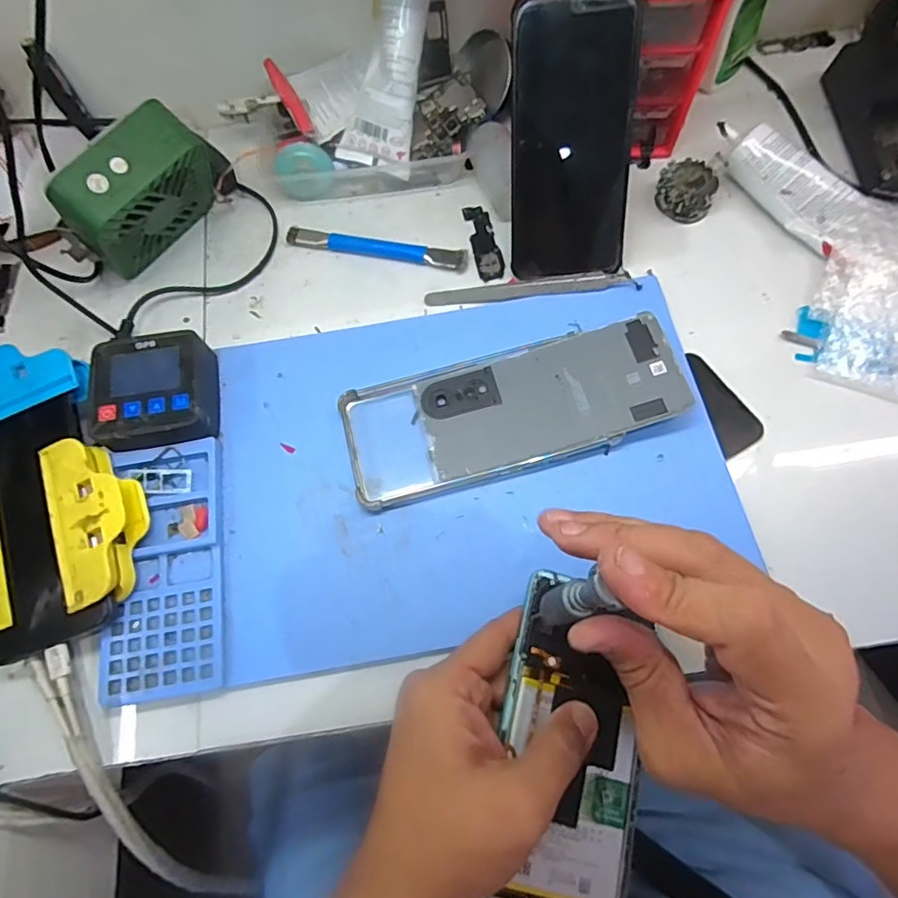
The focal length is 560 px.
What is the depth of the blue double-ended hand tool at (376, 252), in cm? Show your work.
Opposite edges: (286, 237), (468, 262)
Actual span across the view: about 13.9 cm
Apparent span = sqrt((468 - 286)^2 + (262 - 237)^2) = 184 px
Depth = focal length * actual span / apparent span = 560 * 13.9 / 184 = 42.3 cm
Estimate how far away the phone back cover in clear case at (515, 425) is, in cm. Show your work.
Opposite edges: (348, 456), (680, 367)
Actual span across the view: about 21.8 cm
Apparent span = sqrt((680 - 348)^2 + (456 - 367)^2) = 344 px
Depth = focal length * actual span / apparent span = 560 * 21.8 / 344 = 35.5 cm
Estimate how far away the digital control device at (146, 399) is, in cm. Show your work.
Opposite edges: (89, 391), (220, 391)
Actual span across the view: about 8.5 cm
Apparent span = 220 - 89 = 131 px
Depth = focal length * actual span / apparent span = 560 * 8.5 / 131 = 36.3 cm
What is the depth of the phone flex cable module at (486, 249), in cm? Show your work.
Opposite edges: (473, 206), (495, 280)
Actual span across the view: about 5.8 cm
Apparent span = sqrt((495 - 473)^2 + (280 - 206)^2) = 77 px
Depth = focal length * actual span / apparent span = 560 * 5.8 / 77 = 42.2 cm
